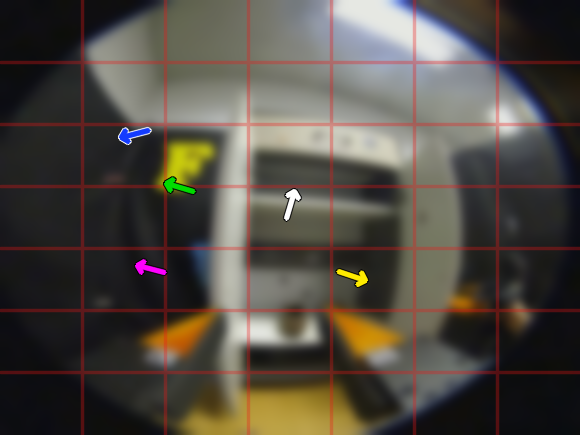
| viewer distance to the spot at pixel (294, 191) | 30.6 inches |
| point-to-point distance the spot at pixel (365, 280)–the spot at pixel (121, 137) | 57.6 inches |
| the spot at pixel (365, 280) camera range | 27.9 inches |
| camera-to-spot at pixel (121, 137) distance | 26.0 inches |
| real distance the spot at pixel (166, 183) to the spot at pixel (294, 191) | 24.4 inches |
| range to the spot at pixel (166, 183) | 31.3 inches |
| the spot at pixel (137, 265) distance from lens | 26.5 inches |
